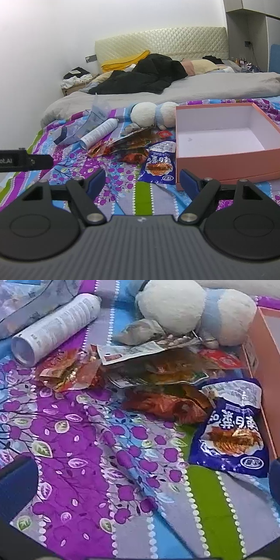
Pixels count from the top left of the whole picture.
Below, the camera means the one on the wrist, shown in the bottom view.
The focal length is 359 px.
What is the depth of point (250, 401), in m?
0.519
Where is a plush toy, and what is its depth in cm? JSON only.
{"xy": [194, 309], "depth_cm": 65.4}
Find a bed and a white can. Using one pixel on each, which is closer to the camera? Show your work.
Bed: at (70, 440), depth: about 45.4 cm
White can: at (57, 328), depth: about 59.2 cm
Comparison: 45.4 < 59.2
Answer: bed
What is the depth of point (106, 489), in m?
0.409
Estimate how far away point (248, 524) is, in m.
0.402
